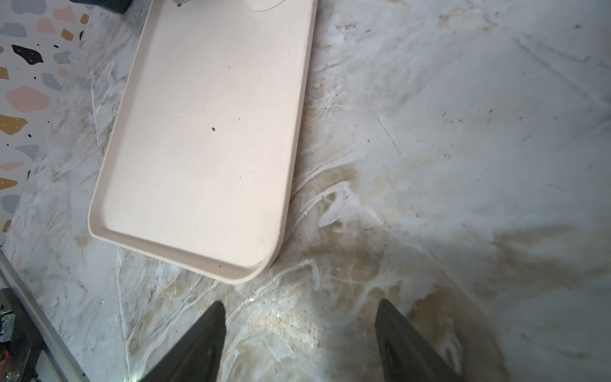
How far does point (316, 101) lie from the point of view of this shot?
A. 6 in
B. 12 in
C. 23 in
A
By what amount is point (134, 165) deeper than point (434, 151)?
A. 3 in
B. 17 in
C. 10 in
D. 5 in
D
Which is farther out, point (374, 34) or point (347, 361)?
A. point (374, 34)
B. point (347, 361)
A
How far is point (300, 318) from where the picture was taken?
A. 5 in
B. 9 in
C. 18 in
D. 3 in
A
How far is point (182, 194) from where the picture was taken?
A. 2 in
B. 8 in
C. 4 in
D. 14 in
B
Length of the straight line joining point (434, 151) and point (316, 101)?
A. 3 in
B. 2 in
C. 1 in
A
